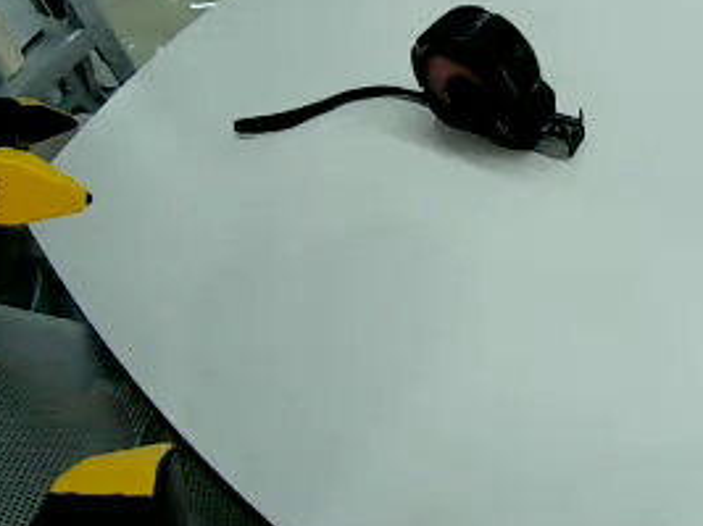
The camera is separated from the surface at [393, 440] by 28.1 cm.
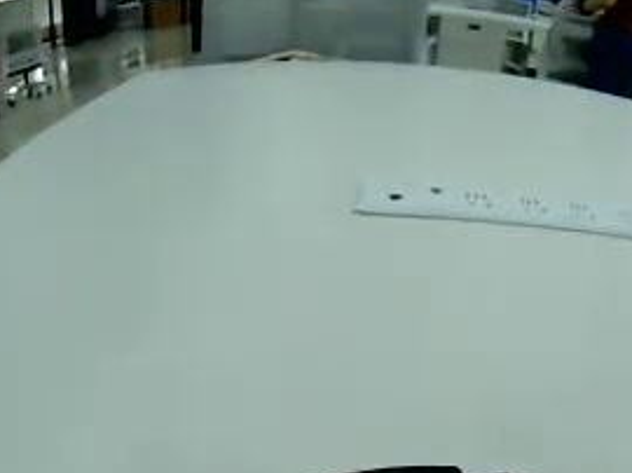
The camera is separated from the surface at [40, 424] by 19.8 cm.
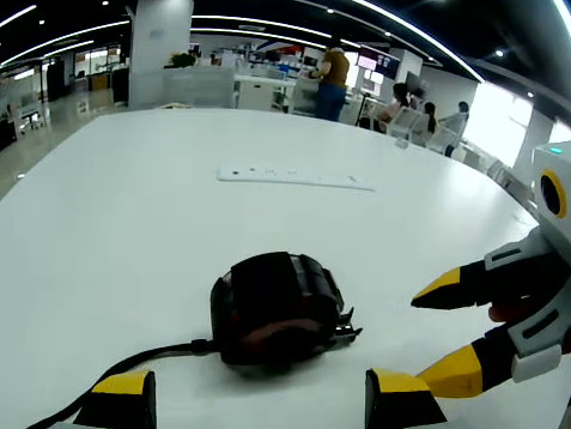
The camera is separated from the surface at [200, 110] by 81.3 cm.
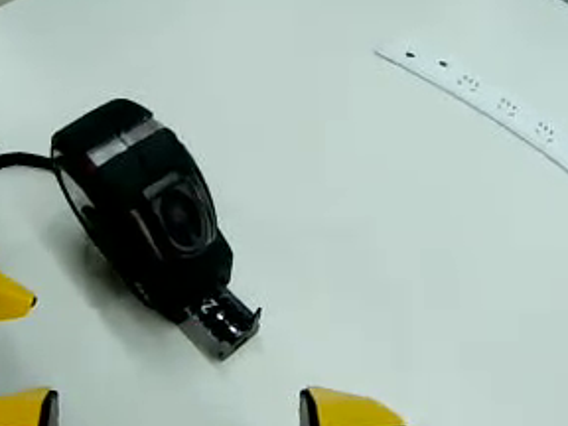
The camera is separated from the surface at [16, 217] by 22.1 cm.
